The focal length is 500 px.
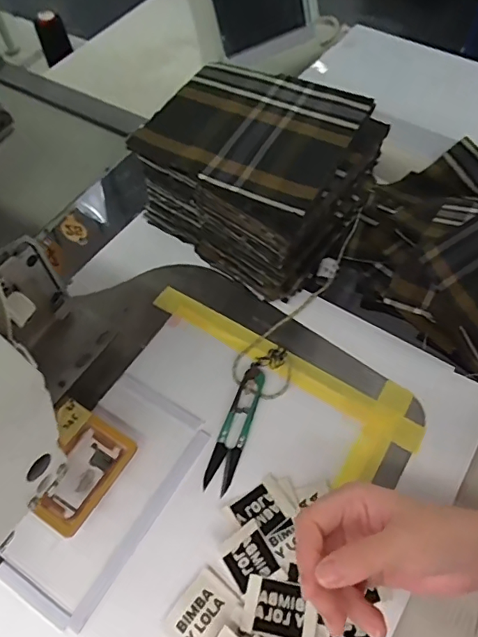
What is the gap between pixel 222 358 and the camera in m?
0.443

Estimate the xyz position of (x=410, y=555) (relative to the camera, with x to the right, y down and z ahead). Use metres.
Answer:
(0.094, 0.130, 0.275)

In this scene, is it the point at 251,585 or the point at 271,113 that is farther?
the point at 271,113

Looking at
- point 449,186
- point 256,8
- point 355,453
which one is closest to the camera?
point 355,453

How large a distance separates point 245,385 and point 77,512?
0.530 ft

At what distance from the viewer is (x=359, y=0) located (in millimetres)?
2408

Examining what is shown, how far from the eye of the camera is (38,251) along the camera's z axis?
1.272 feet

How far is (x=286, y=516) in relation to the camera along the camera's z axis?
36.5 cm

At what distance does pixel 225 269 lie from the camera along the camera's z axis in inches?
18.67

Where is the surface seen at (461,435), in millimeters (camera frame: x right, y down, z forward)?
(181, 95, 405)

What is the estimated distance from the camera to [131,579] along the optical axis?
354 mm

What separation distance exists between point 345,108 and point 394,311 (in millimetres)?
185

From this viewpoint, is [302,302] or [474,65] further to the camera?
[474,65]

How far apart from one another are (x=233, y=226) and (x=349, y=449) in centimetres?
20.4

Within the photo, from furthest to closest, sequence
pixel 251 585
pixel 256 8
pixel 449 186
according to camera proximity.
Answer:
pixel 256 8, pixel 449 186, pixel 251 585

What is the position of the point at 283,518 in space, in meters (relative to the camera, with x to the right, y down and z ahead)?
(0.033, 0.146, 0.365)

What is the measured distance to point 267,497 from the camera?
1.241ft

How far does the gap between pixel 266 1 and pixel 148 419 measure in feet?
1.760

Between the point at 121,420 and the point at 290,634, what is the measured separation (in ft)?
0.656

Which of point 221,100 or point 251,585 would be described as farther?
point 221,100

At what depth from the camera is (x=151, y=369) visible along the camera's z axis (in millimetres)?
441

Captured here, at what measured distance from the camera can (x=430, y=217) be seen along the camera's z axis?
50.0 cm

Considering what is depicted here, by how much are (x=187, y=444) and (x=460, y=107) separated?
0.662 meters
